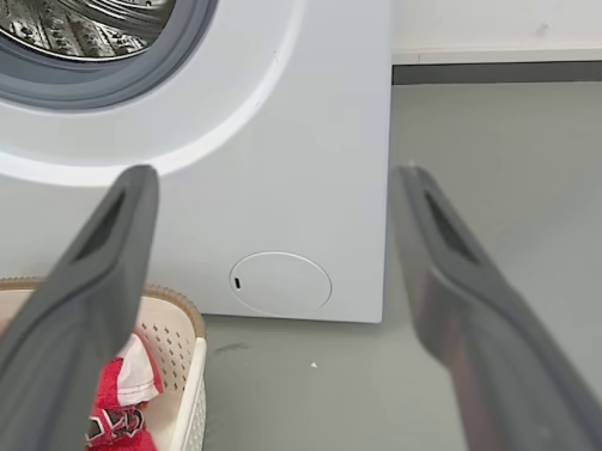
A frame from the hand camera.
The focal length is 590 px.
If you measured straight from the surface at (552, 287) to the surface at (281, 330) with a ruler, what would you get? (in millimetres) 339 millimetres
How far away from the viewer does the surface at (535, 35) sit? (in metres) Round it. 1.05 metres
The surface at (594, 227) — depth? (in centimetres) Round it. 84 centimetres
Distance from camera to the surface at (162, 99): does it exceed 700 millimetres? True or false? False
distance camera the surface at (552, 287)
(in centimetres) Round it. 77 centimetres
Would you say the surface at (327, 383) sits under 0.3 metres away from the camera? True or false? False
